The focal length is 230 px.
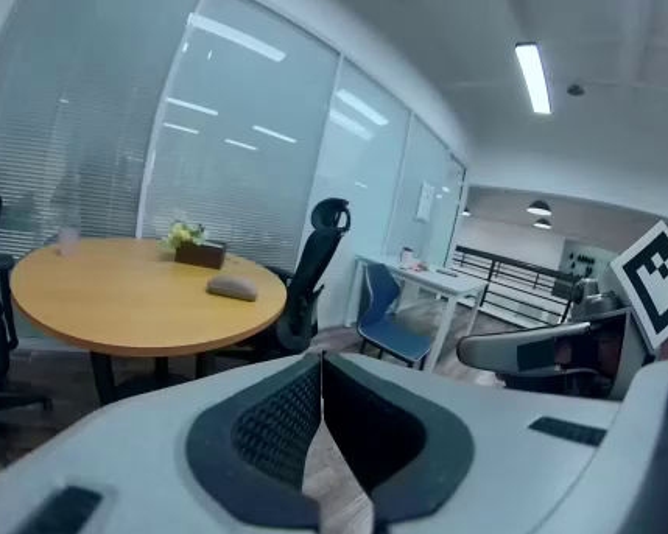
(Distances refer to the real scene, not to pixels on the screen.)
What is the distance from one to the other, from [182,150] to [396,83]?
6.819ft

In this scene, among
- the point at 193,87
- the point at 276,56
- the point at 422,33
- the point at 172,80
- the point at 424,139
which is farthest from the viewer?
the point at 424,139

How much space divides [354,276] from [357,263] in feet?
0.427

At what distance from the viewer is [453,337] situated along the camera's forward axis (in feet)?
8.581

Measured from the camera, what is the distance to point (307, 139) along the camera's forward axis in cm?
152.8

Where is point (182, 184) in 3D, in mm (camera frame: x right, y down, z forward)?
(-852, -455, 1113)

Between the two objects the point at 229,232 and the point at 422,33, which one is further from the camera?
the point at 422,33

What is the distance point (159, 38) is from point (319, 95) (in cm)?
113.8

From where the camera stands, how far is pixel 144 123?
0.861 metres

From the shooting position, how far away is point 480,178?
342.7 centimetres

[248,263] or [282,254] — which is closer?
[248,263]

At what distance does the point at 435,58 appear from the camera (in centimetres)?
199.6

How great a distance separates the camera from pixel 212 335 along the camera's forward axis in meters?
0.490

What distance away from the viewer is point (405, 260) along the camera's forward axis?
1939 millimetres

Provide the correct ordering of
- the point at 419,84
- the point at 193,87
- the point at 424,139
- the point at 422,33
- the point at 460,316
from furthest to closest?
1. the point at 460,316
2. the point at 424,139
3. the point at 419,84
4. the point at 422,33
5. the point at 193,87

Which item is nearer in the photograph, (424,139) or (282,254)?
(282,254)

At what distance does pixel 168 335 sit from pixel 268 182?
125.1cm

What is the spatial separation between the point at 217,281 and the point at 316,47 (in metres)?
1.806

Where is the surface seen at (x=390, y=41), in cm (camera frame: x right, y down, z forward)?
(61.4, -218.4, 168.1)

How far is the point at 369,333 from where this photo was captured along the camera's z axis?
1393mm

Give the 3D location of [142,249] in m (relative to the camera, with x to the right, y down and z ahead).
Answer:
(-0.873, -0.058, 0.875)

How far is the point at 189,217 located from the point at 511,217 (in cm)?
477.5

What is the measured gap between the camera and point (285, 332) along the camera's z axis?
3.595ft
